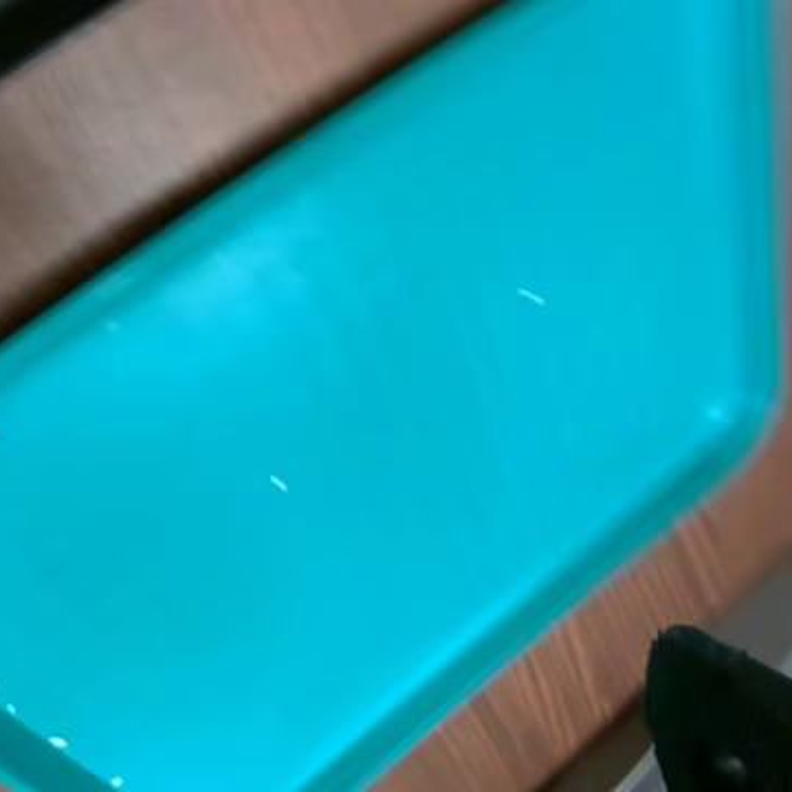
the tray at column 249, row 507 left-right offset relative to the gripper - left by 2cm
jaw tips to the tray at column 249, row 507 forward along the approach axis - 16cm
